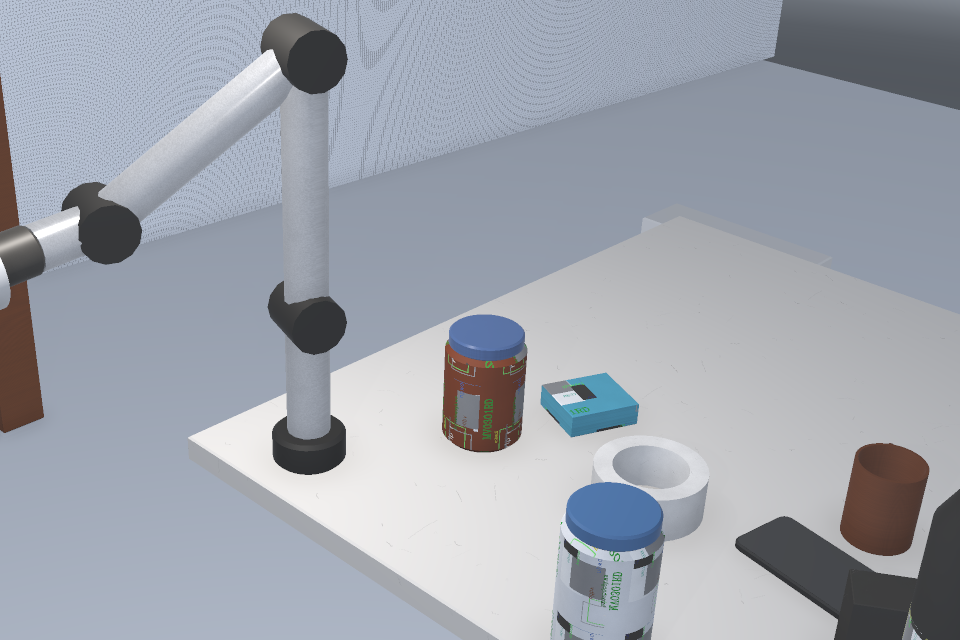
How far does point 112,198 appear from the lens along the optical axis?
114.8 cm

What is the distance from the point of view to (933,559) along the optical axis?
873 millimetres

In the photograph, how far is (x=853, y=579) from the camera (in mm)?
1064

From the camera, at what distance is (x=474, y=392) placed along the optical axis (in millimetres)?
1316

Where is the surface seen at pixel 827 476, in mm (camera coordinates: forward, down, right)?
(1344, 164, 363)

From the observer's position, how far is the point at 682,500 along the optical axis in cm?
121.5

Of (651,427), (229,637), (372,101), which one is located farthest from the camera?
(372,101)

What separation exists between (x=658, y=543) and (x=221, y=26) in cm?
313.2

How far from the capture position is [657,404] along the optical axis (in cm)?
146.0

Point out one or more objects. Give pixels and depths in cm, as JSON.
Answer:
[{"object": "box", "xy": [589, 404], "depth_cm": 140.1}]

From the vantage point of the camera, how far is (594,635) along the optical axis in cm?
102.6

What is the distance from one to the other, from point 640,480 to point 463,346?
0.743 feet

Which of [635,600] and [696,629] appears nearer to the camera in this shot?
[635,600]

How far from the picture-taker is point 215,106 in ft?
3.713

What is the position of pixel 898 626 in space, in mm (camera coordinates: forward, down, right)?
(1038, 247, 338)

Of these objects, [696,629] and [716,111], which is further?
[716,111]

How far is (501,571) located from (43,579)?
1.591 meters

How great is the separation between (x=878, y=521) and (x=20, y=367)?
220.4 centimetres
